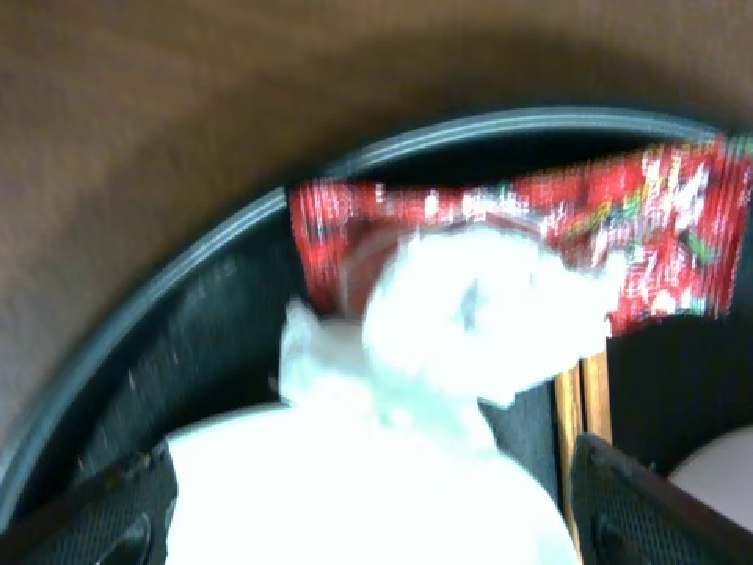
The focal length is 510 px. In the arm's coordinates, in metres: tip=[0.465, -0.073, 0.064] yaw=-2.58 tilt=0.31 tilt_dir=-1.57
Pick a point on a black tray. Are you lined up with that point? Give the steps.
Black tray: at (174, 363)
Spot straight below the gripper: (345, 378)
Error right in the picture ≈ -0.049 m
Error up in the picture ≈ -0.002 m
Picture right, in the arm's axes = (cos(yaw), sin(yaw)) = (cos(-2.58), sin(-2.58)) = (-0.846, -0.533)
Picture up, in the arm's axes = (-sin(yaw), cos(yaw)) = (0.533, -0.846)
Move = error right * picture right + error up * picture up = -0.049 * (-0.846, -0.533) + (-0.002) * (0.533, -0.846) = (0.040, 0.028) m
Goal = tip + move = (0.465, -0.073) + (0.040, 0.028) = (0.505, -0.045) m
Length of the move = sqrt(0.040^2 + 0.028^2) = 0.049 m
Lined up (within 0.02 m)? 0.049 >= 0.02, so no
